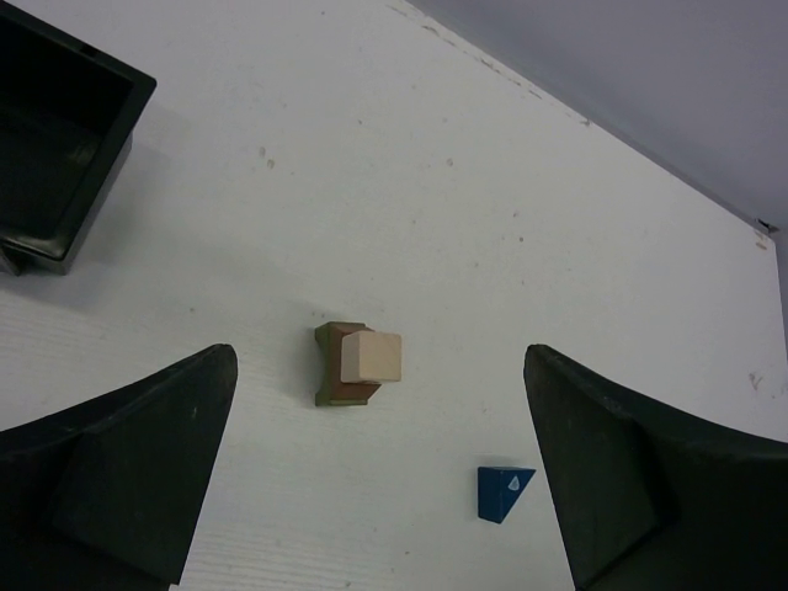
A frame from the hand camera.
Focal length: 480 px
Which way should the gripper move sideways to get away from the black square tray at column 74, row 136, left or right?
right
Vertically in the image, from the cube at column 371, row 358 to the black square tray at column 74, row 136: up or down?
up
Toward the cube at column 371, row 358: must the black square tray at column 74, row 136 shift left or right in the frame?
right
